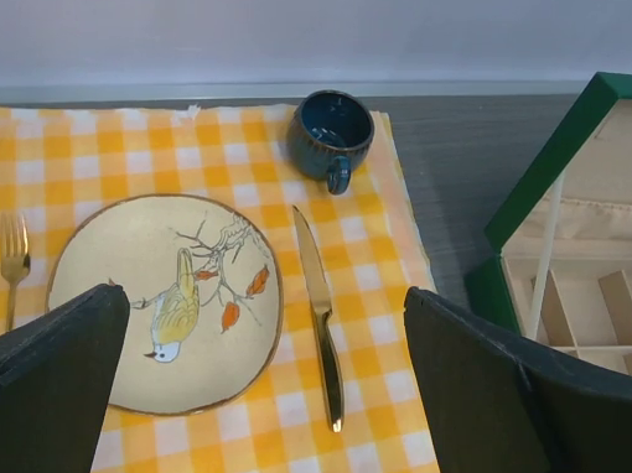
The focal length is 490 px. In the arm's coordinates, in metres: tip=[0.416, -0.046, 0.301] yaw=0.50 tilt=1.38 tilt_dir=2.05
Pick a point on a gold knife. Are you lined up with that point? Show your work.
Gold knife: pixel (311, 258)
Where the gripper would land, going straight down: (214, 426)
Gap right in the image ≈ 0.084 m
Gap up in the image ≈ 0.154 m
Image right, in the arm's axes = (cos(yaw), sin(yaw)) = (cos(0.50), sin(0.50)) = (0.878, 0.479)
Image up, in the arm's axes = (-sin(yaw), cos(yaw)) = (-0.479, 0.878)
Move = gap right · image right + gap up · image up = 0.084 · (0.878, 0.479) + 0.154 · (-0.479, 0.878) = (0.000, 0.175) m
Goal = tip + move = (0.416, -0.046) + (0.000, 0.175) = (0.416, 0.129) m
Length of the move = √(0.000² + 0.175²) = 0.175 m
Lined up (within 0.02 m)? 0.175 ≥ 0.02, so no
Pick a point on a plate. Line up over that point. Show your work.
Plate: pixel (195, 268)
Where the gripper would land, going straight down: (214, 426)
Gap right in the image ≈ -0.026 m
Gap up in the image ≈ 0.132 m
Image right, in the arm's axes = (cos(yaw), sin(yaw)) = (cos(0.50), sin(0.50)) = (0.878, 0.479)
Image up, in the arm's axes = (-sin(yaw), cos(yaw)) = (-0.479, 0.878)
Move = gap right · image right + gap up · image up = -0.026 · (0.878, 0.479) + 0.132 · (-0.479, 0.878) = (-0.086, 0.103) m
Goal = tip + move = (0.416, -0.046) + (-0.086, 0.103) = (0.330, 0.057) m
Length of the move = √((-0.086)² + 0.103²) = 0.134 m
Lined up before moving (within 0.02 m)? 0.134 ≥ 0.02, so no
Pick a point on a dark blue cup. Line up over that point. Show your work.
Dark blue cup: pixel (330, 130)
Where the gripper would land, going straight down: (214, 426)
Gap right in the image ≈ 0.105 m
Gap up in the image ≈ 0.296 m
Image right, in the arm's axes = (cos(yaw), sin(yaw)) = (cos(0.50), sin(0.50)) = (0.878, 0.479)
Image up, in the arm's axes = (-sin(yaw), cos(yaw)) = (-0.479, 0.878)
Move = gap right · image right + gap up · image up = 0.105 · (0.878, 0.479) + 0.296 · (-0.479, 0.878) = (-0.050, 0.310) m
Goal = tip + move = (0.416, -0.046) + (-0.050, 0.310) = (0.366, 0.264) m
Length of the move = √((-0.050)² + 0.310²) = 0.314 m
Lined up before moving (within 0.02 m)? 0.314 ≥ 0.02, so no
